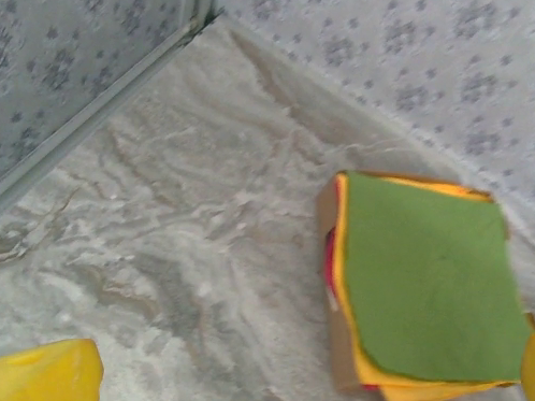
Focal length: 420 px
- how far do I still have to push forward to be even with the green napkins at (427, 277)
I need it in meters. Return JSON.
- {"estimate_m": 0.270}
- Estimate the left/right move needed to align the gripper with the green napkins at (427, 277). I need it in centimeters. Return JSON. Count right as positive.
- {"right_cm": 11.6}
